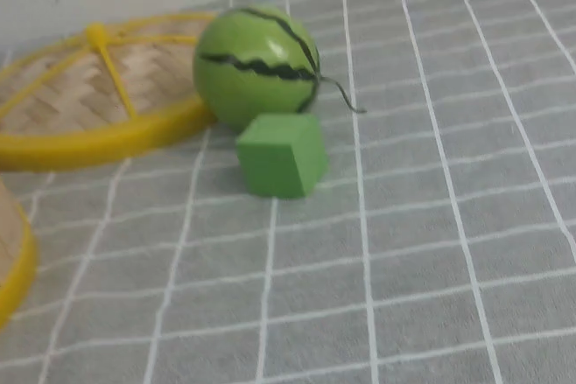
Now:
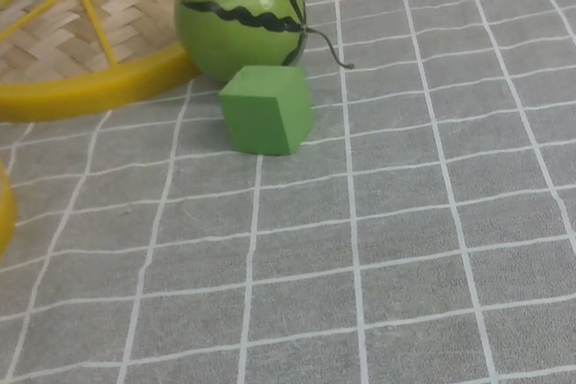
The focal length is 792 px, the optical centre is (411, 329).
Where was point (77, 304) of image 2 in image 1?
[96, 346]
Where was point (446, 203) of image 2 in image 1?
[457, 240]
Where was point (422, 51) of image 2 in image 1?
[432, 94]
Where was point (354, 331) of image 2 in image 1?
[368, 366]
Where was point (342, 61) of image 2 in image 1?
[355, 106]
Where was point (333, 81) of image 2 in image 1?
[346, 126]
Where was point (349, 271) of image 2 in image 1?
[362, 308]
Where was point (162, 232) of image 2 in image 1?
[179, 274]
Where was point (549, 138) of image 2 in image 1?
[557, 175]
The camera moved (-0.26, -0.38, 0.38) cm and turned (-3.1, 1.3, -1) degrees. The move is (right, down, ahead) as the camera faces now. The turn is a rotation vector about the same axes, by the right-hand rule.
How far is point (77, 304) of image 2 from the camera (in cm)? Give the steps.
Match in image 1: (96, 346)
Lens distortion: small
Without the rotation = (96, 346) rotated by (3.1, -1.3, 1) degrees = (75, 297)
Disparity in y = 297 − 304 = -7 px, too small to triangulate
Depth by eye ≈ 35.8 cm
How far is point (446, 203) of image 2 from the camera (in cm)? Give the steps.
Match in image 1: (457, 240)
Lens distortion: small
Without the rotation = (457, 240) rotated by (3.1, -1.3, 1) degrees = (441, 197)
Disparity in y = 197 − 203 = -6 px, too small to triangulate
Depth by eye ≈ 38.3 cm
